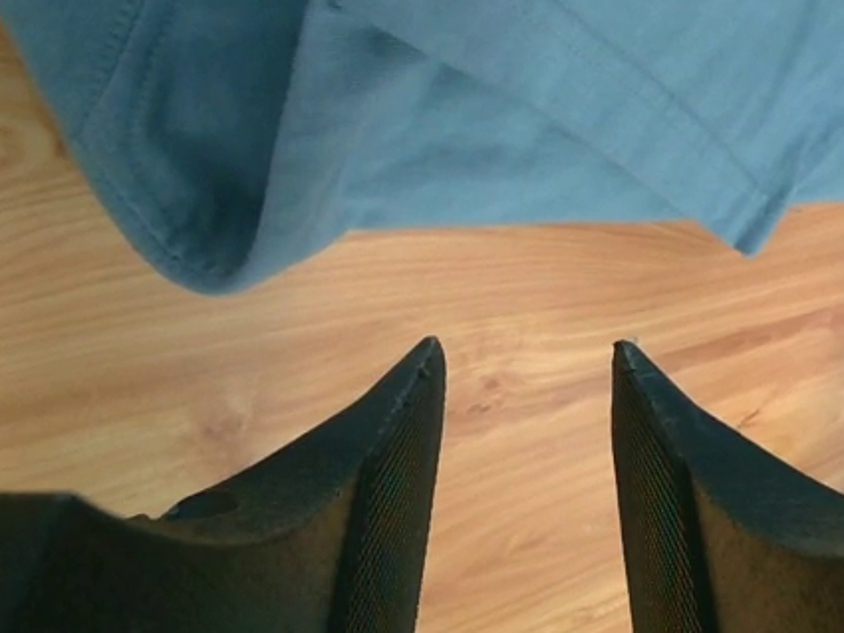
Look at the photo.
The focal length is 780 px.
How far to the side of the end effector does the cloth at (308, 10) lie? 40 mm to the left
Tell me the along-axis distance from the gripper's tips to the cloth. 45 mm
